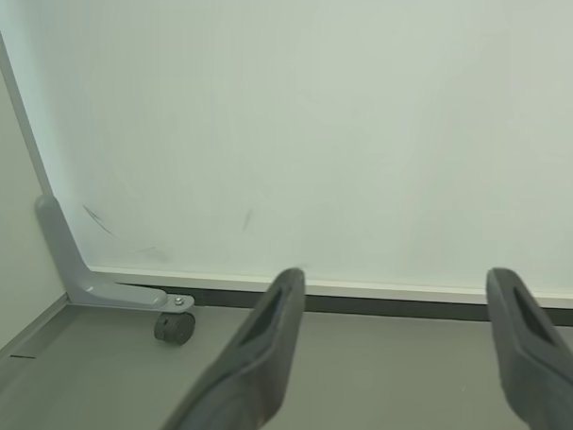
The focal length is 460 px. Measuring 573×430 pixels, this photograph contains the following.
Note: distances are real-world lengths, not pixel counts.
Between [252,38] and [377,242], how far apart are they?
356 millimetres

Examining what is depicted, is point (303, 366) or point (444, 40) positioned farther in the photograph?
point (303, 366)

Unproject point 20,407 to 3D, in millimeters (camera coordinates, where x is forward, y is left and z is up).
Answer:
(727, 385, -284)

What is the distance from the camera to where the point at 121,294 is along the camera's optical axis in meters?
0.816

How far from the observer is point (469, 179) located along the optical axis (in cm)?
68.0

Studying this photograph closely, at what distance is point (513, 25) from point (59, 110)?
2.196ft

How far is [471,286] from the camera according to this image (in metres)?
0.759

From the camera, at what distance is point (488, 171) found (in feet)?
2.190

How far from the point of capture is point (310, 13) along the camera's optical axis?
0.641m

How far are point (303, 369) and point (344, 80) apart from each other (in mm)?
450

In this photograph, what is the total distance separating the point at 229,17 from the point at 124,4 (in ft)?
0.469

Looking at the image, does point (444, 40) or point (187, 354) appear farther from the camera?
point (187, 354)

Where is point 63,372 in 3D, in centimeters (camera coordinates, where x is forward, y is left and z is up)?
(77.9, 34.5, -25.0)

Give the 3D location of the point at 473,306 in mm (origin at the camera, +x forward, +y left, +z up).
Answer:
(778, -341, -165)

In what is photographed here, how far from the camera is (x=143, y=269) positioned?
2.916ft

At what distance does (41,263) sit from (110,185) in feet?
0.519

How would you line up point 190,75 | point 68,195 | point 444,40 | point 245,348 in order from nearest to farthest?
point 245,348 → point 444,40 → point 190,75 → point 68,195

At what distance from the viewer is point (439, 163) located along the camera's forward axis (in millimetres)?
682

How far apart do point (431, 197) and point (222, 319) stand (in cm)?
43.4

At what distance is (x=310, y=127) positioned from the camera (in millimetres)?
707

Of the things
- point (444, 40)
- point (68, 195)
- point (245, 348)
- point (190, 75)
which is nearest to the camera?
point (245, 348)

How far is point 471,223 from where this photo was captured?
2.328 feet
